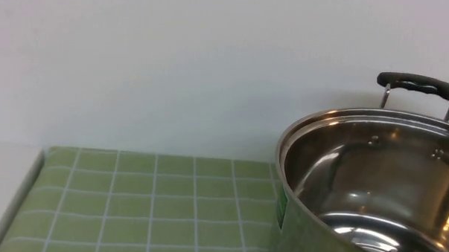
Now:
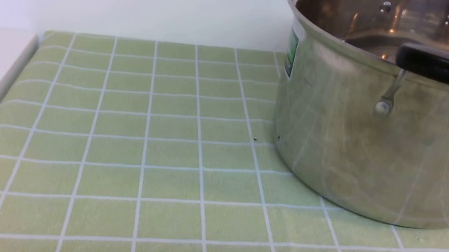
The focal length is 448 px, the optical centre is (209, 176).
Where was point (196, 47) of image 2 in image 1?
[195, 159]
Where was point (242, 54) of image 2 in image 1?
[239, 167]
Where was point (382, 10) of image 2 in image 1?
[369, 142]
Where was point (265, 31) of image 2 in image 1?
[260, 144]
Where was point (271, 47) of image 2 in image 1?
[266, 157]
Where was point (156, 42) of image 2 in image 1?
[157, 156]
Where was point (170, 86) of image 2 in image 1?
[169, 209]
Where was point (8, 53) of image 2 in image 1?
[14, 177]
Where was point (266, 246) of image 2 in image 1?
out of view
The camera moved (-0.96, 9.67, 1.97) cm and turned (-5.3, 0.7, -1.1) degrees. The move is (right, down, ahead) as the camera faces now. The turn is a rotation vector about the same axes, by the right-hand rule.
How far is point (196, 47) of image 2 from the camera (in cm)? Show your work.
Match in image 1: (195, 159)
Lens distortion: small
Without the rotation = (195, 159) rotated by (5.3, -0.7, 1.1) degrees = (190, 117)
Shift in y = 117 - 47 = 70 px
Pixels from centre = 117 - 176 = -59 px
Depth = (focal length * move down - pixels from centre * move ahead) / shift = (448 * 9.67 - (-59) * 1.97) / 70 = (4332.16 - (-116.23)) / 70 = 4448.39 / 70 = 63.5 cm
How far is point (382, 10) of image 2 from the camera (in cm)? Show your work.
Match in image 1: (369, 142)
Lens distortion: small
Without the rotation = (369, 142) rotated by (5.3, -0.7, 1.1) degrees = (366, 103)
Shift in y = 103 - 10 = 93 px
Pixels from centre = 103 - 176 = -73 px
Depth = (focal length * move down - pixels from centre * move ahead) / shift = (448 * 9.67 - (-73) * 1.97) / 93 = (4332.16 - (-143.81)) / 93 = 4475.97 / 93 = 48.1 cm
